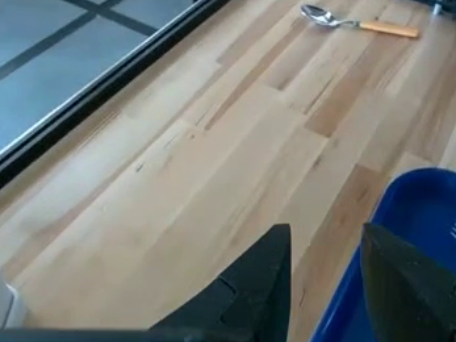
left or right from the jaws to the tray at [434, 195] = right
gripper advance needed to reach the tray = 14 inches
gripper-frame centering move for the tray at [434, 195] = right by 6 inches / down by 5 inches
